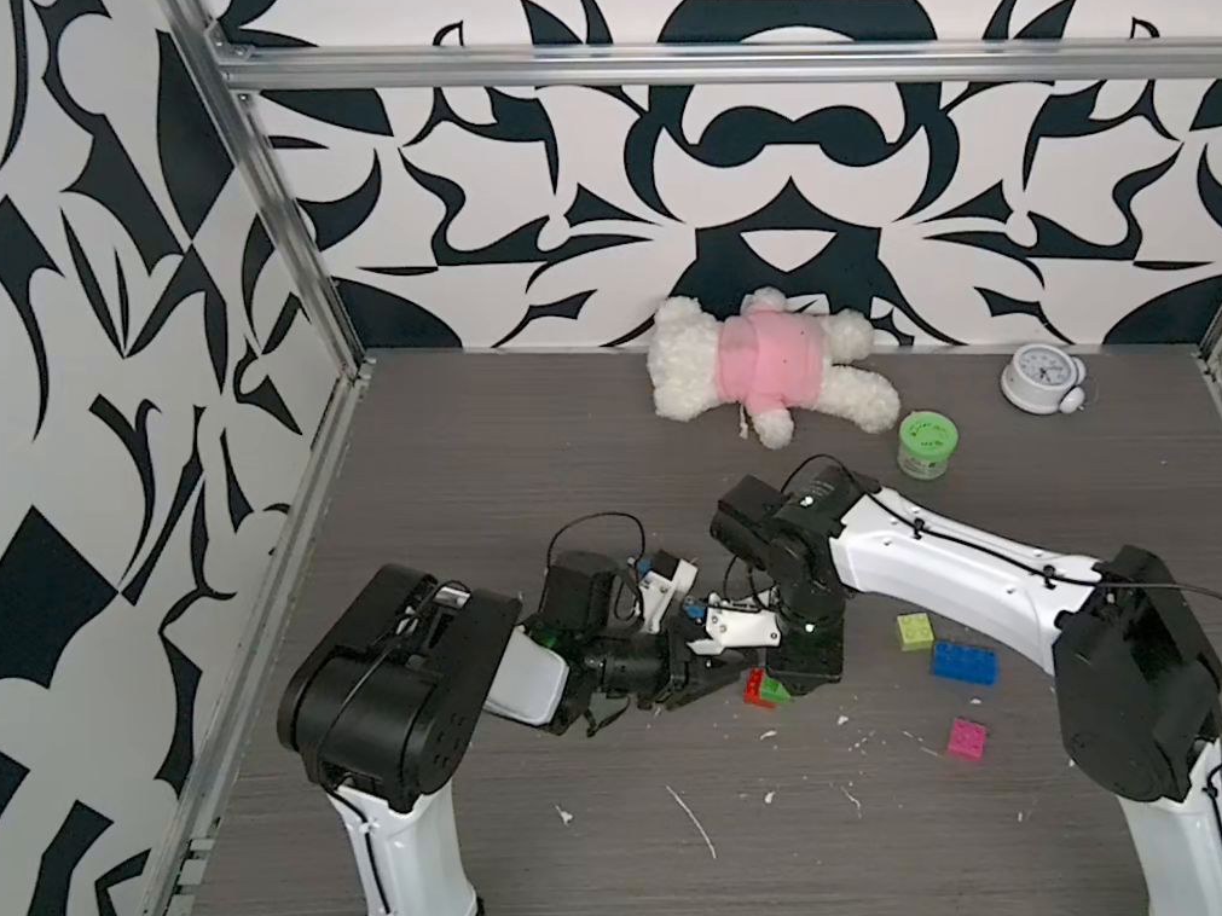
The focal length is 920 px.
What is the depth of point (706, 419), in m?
1.135
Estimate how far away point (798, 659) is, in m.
0.791
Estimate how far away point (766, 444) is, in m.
1.119
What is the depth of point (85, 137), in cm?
79.1
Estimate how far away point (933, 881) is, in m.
0.820
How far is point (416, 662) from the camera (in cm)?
58.1
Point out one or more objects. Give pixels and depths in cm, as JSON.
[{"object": "green lidded jar", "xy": [926, 439], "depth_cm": 108.2}, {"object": "aluminium frame rail", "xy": [826, 53], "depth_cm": 94.8}, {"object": "white teddy bear pink shirt", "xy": [779, 363], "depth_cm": 109.7}, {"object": "white alarm clock", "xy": [1041, 376], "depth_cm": 116.1}, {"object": "pink lego brick", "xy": [967, 741], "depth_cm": 87.9}, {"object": "yellow-green lego brick", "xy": [914, 636], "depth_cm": 95.6}]
